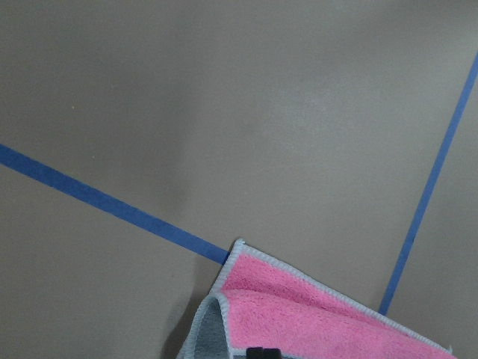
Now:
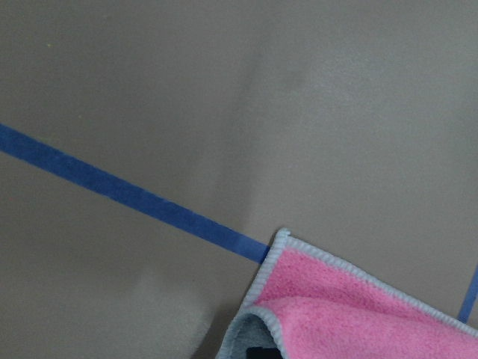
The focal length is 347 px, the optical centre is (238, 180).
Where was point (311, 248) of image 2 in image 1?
[260, 254]
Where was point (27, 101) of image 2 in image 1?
[57, 146]
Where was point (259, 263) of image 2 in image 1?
[222, 264]
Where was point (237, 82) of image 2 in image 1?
[207, 132]
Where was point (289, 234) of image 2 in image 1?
[244, 243]
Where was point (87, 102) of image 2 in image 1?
[99, 147]
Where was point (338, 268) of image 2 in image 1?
[281, 269]
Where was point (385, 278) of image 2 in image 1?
[318, 278]
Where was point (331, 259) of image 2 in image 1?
[276, 262]
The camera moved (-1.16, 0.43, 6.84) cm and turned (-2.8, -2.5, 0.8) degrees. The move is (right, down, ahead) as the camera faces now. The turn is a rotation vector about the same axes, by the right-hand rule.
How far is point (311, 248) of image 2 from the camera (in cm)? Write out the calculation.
In image 1: (260, 254)
Lens distortion: small
Without the rotation = (260, 254) rotated by (2.8, 2.5, -0.8) degrees = (276, 236)
Shift in x = 276 - 311 = -35 px
Pixels from centre = 276 - 238 = 38 px
Depth = (focal length * move right - pixels from centre * move ahead) / shift = (347 * (-1.16) - 38 * 6.84) / (-35) = (-402.52 - 259.92) / (-35) = -662.44 / (-35) = 18.9 cm
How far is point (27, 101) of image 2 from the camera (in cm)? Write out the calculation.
In image 1: (57, 146)
Lens distortion: small
Without the rotation = (57, 146) rotated by (2.8, 2.5, -0.8) degrees = (74, 132)
Shift in x = 74 - 27 = 47 px
Pixels from centre = 74 - 238 = -164 px
Depth = (focal length * move right - pixels from centre * move ahead) / shift = (347 * (-1.16) - (-164) * 6.84) / 47 = (-402.52 - (-1121.76)) / 47 = 719.24 / 47 = 15.3 cm
